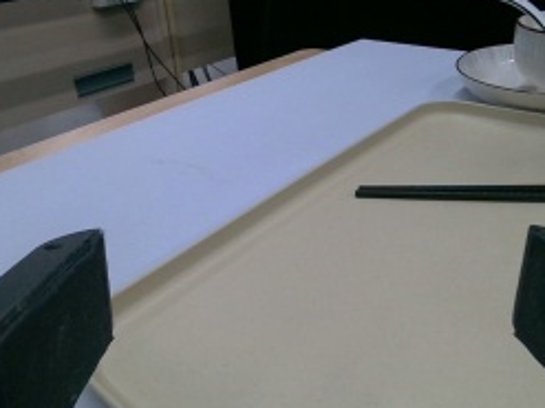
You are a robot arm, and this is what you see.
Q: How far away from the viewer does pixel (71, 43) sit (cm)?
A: 135.7 centimeters
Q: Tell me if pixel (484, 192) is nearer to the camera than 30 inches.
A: Yep
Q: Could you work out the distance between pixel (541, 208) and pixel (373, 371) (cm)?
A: 16.8 centimeters
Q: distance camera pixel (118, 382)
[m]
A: 0.196 meters
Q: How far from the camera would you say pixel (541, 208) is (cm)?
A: 29.0 centimeters
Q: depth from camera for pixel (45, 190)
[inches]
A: 14.0 inches
